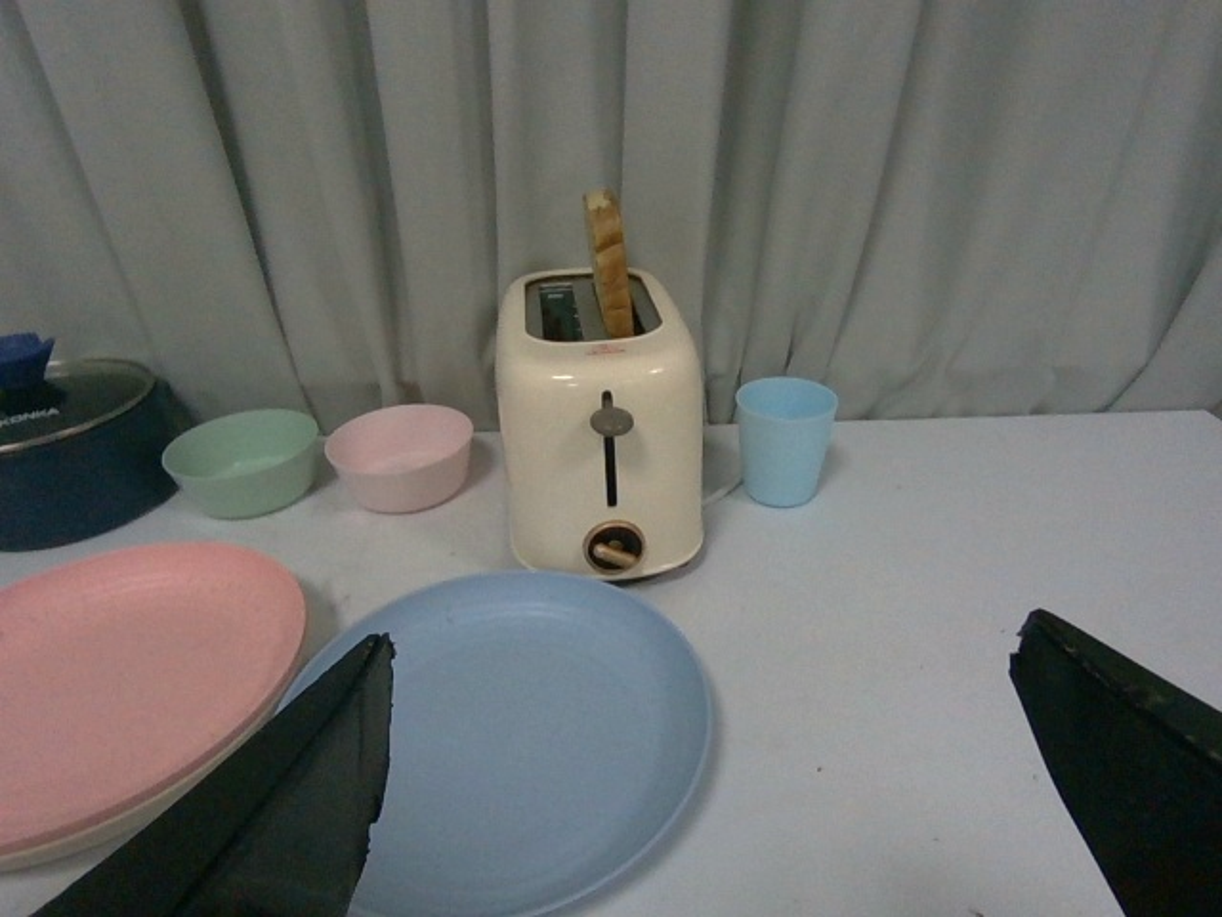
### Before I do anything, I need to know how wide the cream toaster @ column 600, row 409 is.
roughly 12.6 cm

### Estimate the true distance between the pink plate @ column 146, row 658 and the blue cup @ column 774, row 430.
44.2 cm or so.

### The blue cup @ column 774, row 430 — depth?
That's 56.0 cm.

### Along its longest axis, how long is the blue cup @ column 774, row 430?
Looks like 10.5 cm.

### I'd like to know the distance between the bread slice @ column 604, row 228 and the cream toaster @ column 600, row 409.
The distance is about 12.1 cm.

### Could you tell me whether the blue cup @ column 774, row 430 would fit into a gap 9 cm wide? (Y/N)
Y

